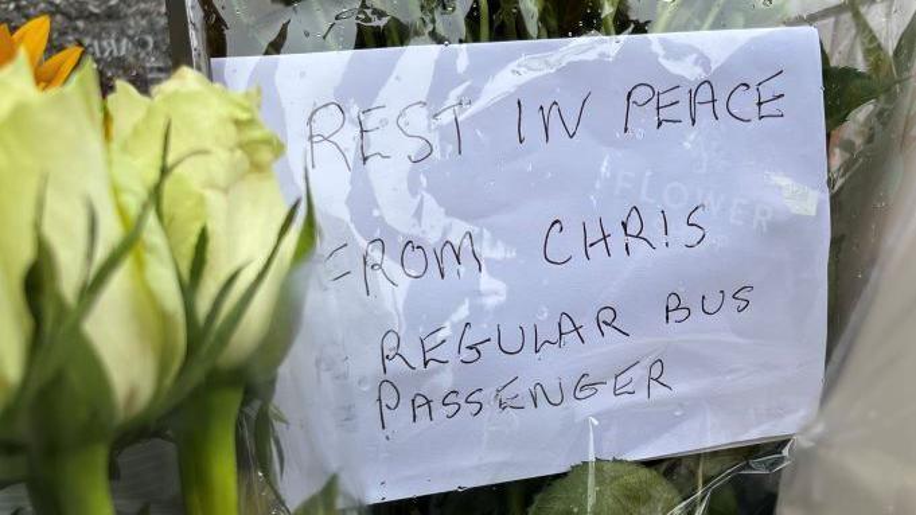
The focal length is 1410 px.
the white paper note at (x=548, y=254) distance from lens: 38.4 centimetres.
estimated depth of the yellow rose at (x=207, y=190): 27.2 centimetres.
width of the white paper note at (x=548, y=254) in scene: 14.6 centimetres.
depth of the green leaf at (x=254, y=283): 26.9 centimetres.
